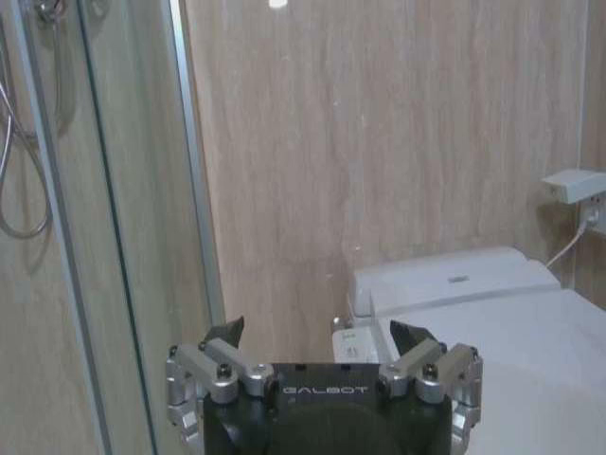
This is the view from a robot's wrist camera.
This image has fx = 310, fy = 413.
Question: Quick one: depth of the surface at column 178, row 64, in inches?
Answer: 30 inches

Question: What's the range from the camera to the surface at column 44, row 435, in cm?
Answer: 93 centimeters

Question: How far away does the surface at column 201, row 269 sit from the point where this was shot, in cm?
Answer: 85 centimeters

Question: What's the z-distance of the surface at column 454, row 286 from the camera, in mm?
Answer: 635 millimeters

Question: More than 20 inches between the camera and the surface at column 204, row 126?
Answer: yes

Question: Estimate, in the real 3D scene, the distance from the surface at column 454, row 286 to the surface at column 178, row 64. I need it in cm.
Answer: 76 centimeters

